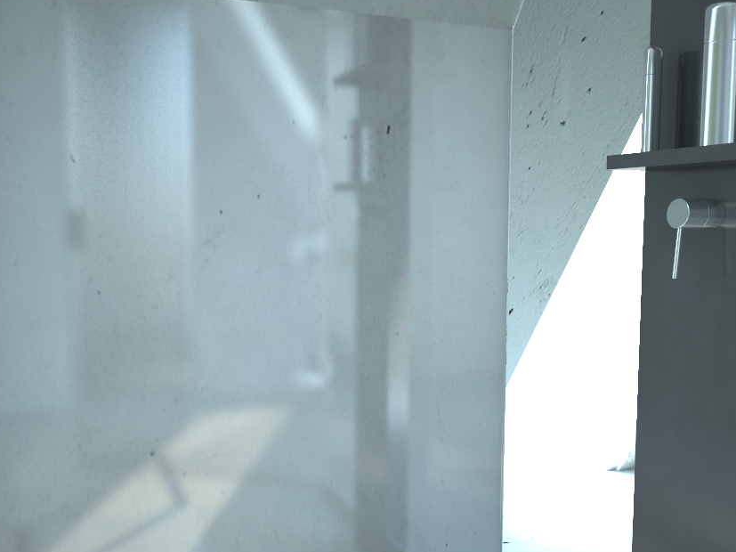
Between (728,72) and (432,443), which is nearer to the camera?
(728,72)

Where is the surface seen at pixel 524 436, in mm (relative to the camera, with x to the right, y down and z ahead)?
(318, 326, 1588)

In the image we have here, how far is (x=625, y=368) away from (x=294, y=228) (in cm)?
64

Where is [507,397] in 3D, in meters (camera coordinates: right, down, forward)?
(0.29, 0.25, 1.65)

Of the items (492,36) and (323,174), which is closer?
(323,174)

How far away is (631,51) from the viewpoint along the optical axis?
1.27m

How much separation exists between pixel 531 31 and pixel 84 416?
109 cm

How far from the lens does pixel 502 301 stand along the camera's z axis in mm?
1643

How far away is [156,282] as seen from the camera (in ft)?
4.54

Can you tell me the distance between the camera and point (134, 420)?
4.55ft

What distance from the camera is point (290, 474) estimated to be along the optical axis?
4.92 feet

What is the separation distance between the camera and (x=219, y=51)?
1.40m

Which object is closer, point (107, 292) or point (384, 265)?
point (107, 292)

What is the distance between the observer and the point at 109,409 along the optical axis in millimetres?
1371

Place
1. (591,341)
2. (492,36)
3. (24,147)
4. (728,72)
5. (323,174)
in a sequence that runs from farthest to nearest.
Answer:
(492,36)
(323,174)
(591,341)
(24,147)
(728,72)

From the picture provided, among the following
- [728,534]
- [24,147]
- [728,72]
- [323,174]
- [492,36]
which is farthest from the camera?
[492,36]

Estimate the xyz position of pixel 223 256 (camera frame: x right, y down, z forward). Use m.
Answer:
(-0.26, -0.03, 1.42)

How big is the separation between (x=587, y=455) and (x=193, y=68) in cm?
97

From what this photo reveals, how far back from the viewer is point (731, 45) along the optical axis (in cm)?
96

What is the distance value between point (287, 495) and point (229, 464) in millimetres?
132

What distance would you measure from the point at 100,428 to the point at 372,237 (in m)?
0.60

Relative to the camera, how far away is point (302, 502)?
1.51 metres

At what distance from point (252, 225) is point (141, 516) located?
1.82 ft
